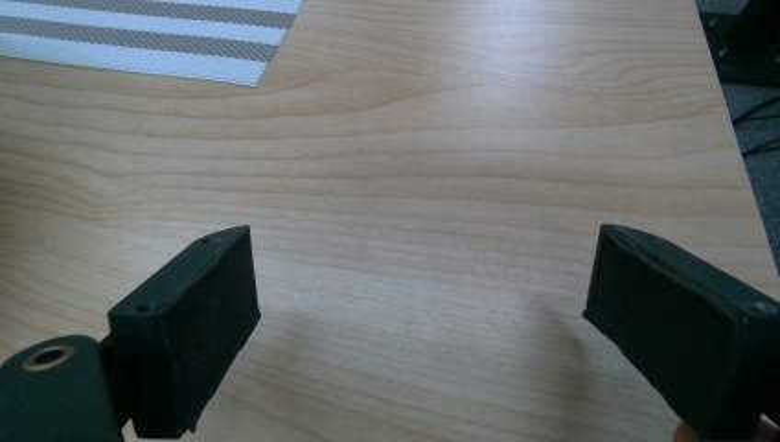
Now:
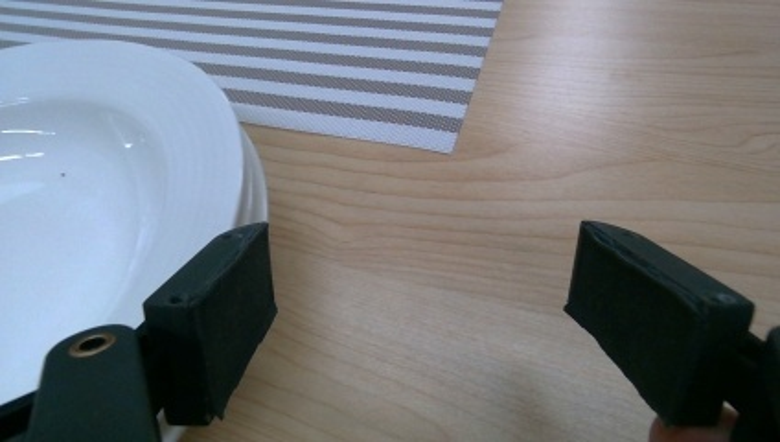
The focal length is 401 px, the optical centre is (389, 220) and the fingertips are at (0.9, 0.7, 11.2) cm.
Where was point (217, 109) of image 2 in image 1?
out of view
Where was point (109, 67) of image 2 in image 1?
out of view
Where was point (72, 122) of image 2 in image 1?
out of view
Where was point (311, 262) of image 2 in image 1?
[61, 224]
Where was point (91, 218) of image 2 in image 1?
out of view
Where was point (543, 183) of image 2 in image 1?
[354, 115]
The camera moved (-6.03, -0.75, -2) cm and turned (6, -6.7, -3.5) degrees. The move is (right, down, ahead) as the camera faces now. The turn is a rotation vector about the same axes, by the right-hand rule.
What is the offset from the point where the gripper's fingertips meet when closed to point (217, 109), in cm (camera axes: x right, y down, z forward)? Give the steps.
Same point in image 1: out of view, so can't triangulate
Estimated depth ≈ 14.2 cm
Right of the camera = (x - centre x) · depth / focal length = (217 - 389) · 14.2 / 401 = -6.1 cm
Down from the camera = (y - centre y) · depth / focal length = (109 - 220) · 14.2 / 401 = -3.9 cm
Offset = (right, down, depth) - fingertips = (-6.1, -3.9, 14.2) - (0.9, 0.7, 11.2) = (-7.0, -4.6, 3.0) cm
Between the fingers? no
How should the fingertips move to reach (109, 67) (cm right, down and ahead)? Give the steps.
Same point in image 1: out of view, so can't triangulate
Estimated depth ≈ 16.4 cm
Right of the camera ≈ -11.6 cm
Down from the camera ≈ -6.3 cm
Offset = (right, down, depth) - fingertips = (-11.6, -6.3, 16.4) - (0.9, 0.7, 11.2) = (-12.5, -7.0, 5.2) cm
Between the fingers? no
